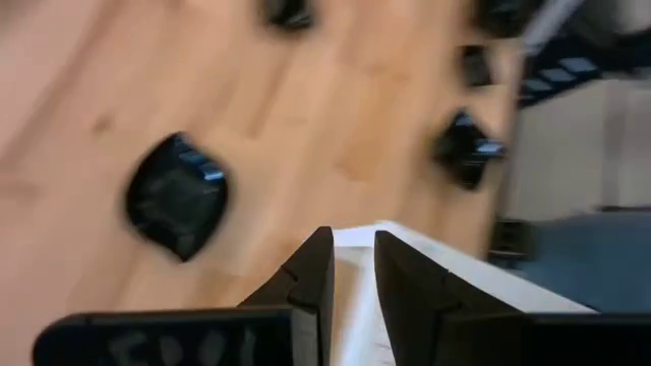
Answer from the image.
<question>how far r the fingers from the wavy-edged plate near x=175, y=195
A) 34.5 inches B) 8.9 inches C) 67.9 inches D) 17.5 inches</question>
<answer>B) 8.9 inches</answer>
